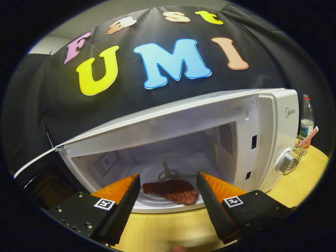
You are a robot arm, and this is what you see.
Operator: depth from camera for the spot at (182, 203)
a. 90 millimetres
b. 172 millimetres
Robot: b. 172 millimetres
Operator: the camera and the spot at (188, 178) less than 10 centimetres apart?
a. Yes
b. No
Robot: b. No
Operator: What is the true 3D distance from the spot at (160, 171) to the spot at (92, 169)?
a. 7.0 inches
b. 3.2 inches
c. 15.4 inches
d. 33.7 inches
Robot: a. 7.0 inches
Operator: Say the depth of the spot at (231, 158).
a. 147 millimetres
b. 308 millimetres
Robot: a. 147 millimetres
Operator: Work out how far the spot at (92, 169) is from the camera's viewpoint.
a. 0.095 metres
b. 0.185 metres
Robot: b. 0.185 metres
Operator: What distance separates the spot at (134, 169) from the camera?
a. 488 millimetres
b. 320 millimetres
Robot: b. 320 millimetres
